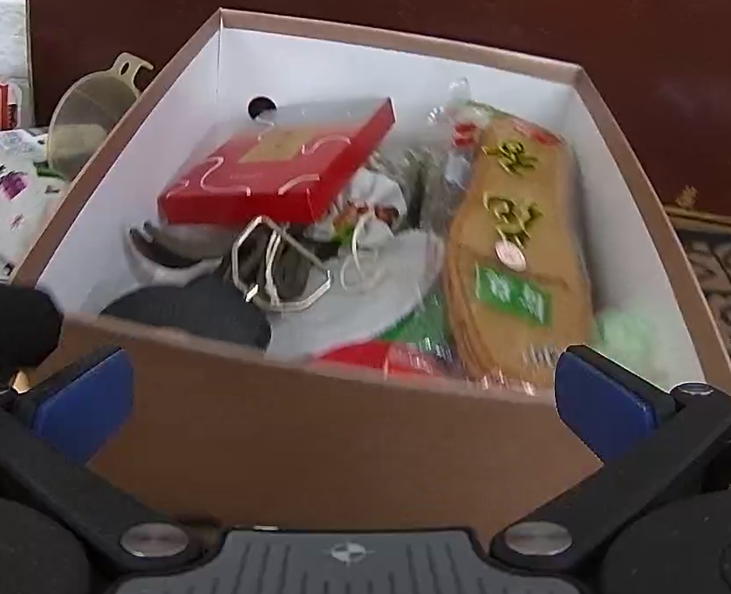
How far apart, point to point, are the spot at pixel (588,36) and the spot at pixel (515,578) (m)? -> Close to 0.439 metres.
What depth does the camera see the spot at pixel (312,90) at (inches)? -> Depth: 17.5 inches.
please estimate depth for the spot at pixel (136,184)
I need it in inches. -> Close to 12.1 inches.
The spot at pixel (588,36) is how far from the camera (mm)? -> 415 millimetres from the camera.
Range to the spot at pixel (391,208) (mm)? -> Approximately 376 millimetres.
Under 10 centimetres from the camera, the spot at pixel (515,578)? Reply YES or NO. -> YES
